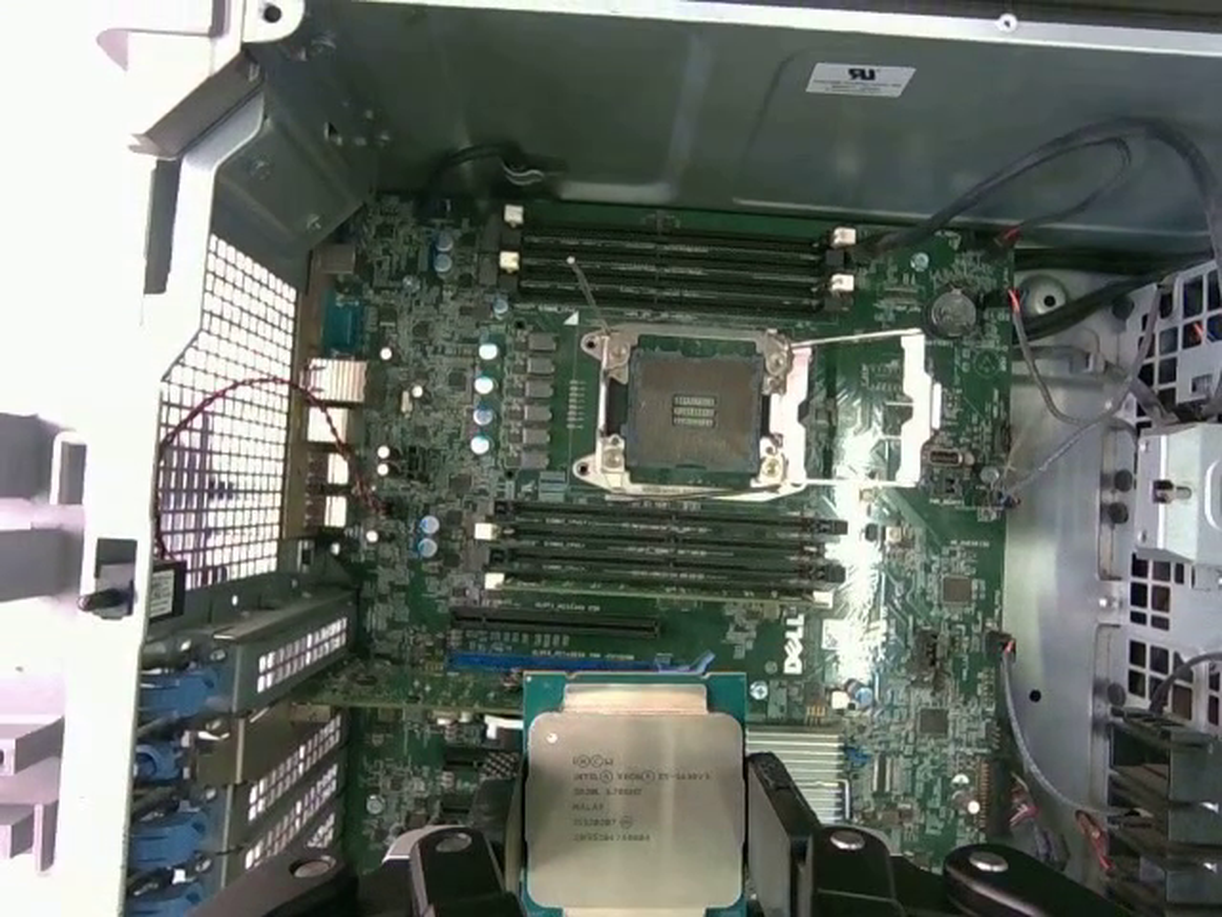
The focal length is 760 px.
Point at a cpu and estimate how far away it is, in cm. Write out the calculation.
Position in the image: (632, 810)
Opposite edges: (526, 795), (745, 795)
Size in pixels = 745 − 526 = 219 px
Real size ≈ 4.2 cm
Depth = focal length × real size / size in pixels = 760 × 4.2 / 219 = 14.6 cm
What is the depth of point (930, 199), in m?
0.314
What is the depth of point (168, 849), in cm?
20.5
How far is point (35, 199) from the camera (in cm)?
35.5
